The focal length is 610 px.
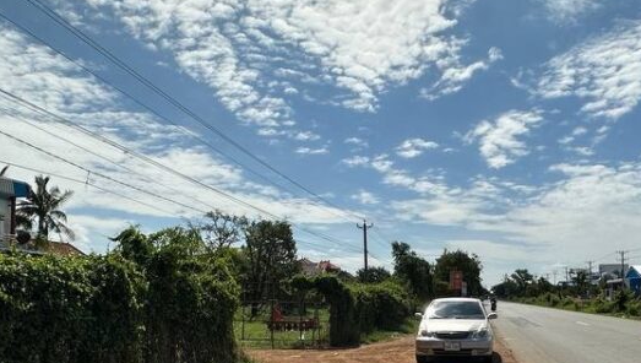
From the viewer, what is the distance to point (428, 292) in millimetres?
60584

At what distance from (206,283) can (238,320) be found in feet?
70.5

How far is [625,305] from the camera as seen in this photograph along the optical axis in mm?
57042

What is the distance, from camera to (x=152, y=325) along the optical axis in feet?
34.2

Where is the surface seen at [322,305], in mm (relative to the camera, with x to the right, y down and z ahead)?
(163, 4579, 21751)

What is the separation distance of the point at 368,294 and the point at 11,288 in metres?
18.6

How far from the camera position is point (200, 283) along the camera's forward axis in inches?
475

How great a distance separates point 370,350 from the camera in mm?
18816

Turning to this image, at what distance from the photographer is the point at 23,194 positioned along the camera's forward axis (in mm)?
27488

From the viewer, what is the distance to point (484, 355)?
45.1 ft

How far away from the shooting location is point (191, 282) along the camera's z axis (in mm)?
11752

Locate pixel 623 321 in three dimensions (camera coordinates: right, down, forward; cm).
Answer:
(1997, 928, 3772)

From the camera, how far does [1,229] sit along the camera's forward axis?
90.2ft

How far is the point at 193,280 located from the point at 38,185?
4912cm

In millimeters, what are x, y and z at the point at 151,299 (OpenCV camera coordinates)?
(-2812, 2072, 10529)
